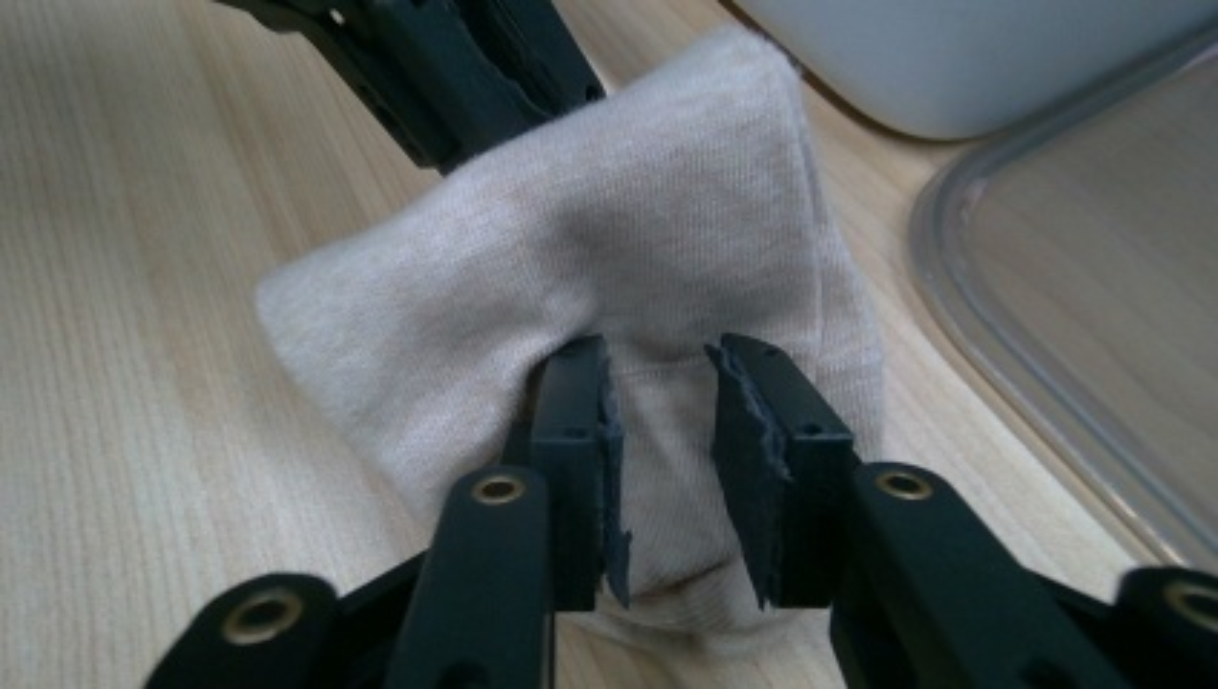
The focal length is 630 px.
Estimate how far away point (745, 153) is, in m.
0.09
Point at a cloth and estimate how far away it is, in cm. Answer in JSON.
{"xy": [633, 228], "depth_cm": 8.7}
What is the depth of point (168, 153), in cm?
15.3
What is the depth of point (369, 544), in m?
0.11
